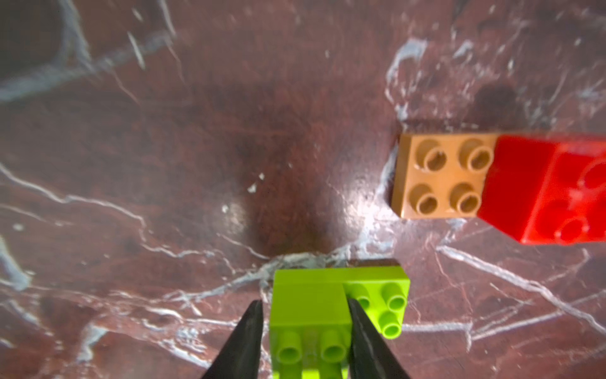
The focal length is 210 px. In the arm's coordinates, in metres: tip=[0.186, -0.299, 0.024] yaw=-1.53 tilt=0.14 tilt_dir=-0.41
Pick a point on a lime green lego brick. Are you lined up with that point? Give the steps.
Lime green lego brick: pixel (308, 312)
Where the gripper would land: (302, 309)
Gap right in the picture ≈ 0.002 m
Gap up in the picture ≈ 0.009 m
Picture right, in the arm's axes = (cos(yaw), sin(yaw)) = (cos(-1.53), sin(-1.53)) = (0.041, -0.999)
Picture up, in the arm's axes = (-sin(yaw), cos(yaw)) = (0.999, 0.041)
Move = gap right × picture right + gap up × picture up = 0.002 × (0.041, -0.999) + 0.009 × (0.999, 0.041) = (0.009, -0.002) m
Target = tip + move = (0.186, -0.299) + (0.009, -0.002) = (0.195, -0.301) m
Length of the move = √(0.009² + (-0.002)²) = 0.009 m
Lined up (within 0.02 m)? 0.009 < 0.02, so yes
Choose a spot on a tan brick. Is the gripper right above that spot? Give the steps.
Tan brick: pixel (439, 177)
Where the gripper would land: (302, 309)
Gap right in the picture ≈ 0.053 m
Gap up in the picture ≈ 0.056 m
Picture right, in the arm's axes = (cos(yaw), sin(yaw)) = (cos(-1.53), sin(-1.53)) = (0.041, -0.999)
Picture up, in the arm's axes = (-sin(yaw), cos(yaw)) = (0.999, 0.041)
Move = gap right × picture right + gap up × picture up = 0.053 × (0.041, -0.999) + 0.056 × (0.999, 0.041) = (0.058, -0.051) m
Target = tip + move = (0.186, -0.299) + (0.058, -0.051) = (0.244, -0.350) m
Length of the move = √(0.058² + (-0.051)²) = 0.077 m
Lined up (within 0.02 m)? 0.077 ≥ 0.02, so no
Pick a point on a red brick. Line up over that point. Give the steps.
Red brick: pixel (551, 190)
Where the gripper would land: (302, 309)
Gap right in the picture ≈ 0.075 m
Gap up in the picture ≈ 0.057 m
Picture right, in the arm's axes = (cos(yaw), sin(yaw)) = (cos(-1.53), sin(-1.53)) = (0.041, -0.999)
Picture up, in the arm's axes = (-sin(yaw), cos(yaw)) = (0.999, 0.041)
Move = gap right × picture right + gap up × picture up = 0.075 × (0.041, -0.999) + 0.057 × (0.999, 0.041) = (0.060, -0.073) m
Target = tip + move = (0.186, -0.299) + (0.060, -0.073) = (0.246, -0.372) m
Length of the move = √(0.060² + (-0.073)²) = 0.094 m
Lined up before the move (within 0.02 m)? 0.094 ≥ 0.02, so no
